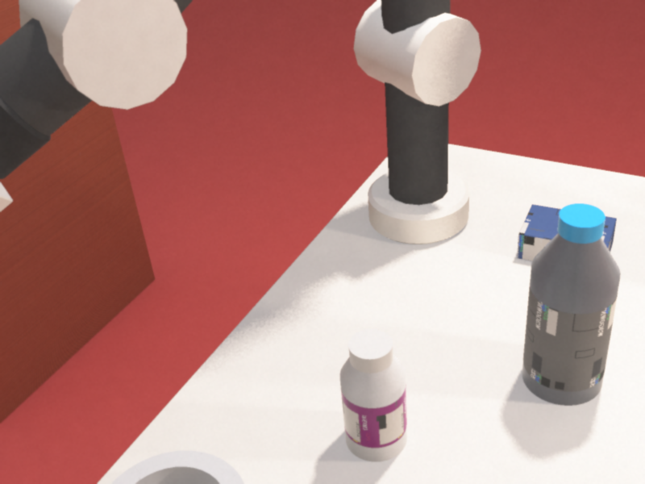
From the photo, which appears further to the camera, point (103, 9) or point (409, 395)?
point (409, 395)

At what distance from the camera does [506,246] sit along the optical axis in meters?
0.777

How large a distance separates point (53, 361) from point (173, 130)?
3.958ft

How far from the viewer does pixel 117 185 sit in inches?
75.30

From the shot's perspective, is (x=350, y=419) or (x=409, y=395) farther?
(x=409, y=395)

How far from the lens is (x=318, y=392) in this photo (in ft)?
2.096

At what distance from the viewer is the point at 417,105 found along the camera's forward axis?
2.375 feet

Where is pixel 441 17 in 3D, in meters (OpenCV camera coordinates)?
(0.101, -0.190, 0.679)

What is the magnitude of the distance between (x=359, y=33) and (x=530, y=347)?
32.1 centimetres

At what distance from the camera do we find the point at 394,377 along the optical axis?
1.788 ft

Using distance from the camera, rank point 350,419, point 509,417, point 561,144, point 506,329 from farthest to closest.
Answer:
point 561,144 > point 506,329 > point 509,417 > point 350,419

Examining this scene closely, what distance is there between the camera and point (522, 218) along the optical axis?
0.814 m

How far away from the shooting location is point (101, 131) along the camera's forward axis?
1.827 m

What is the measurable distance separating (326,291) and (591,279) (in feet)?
0.880

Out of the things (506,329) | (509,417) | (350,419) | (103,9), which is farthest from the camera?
(506,329)

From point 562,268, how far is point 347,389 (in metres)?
0.169

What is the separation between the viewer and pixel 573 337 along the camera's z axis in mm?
567

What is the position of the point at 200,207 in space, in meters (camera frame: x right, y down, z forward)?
(-0.367, -0.103, 2.406)

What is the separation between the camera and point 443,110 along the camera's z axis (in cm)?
73.7

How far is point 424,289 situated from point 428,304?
22 millimetres

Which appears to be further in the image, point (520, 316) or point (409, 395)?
point (520, 316)

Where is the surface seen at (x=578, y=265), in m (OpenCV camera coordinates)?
(0.174, 0.016, 0.544)

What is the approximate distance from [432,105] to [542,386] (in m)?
0.270
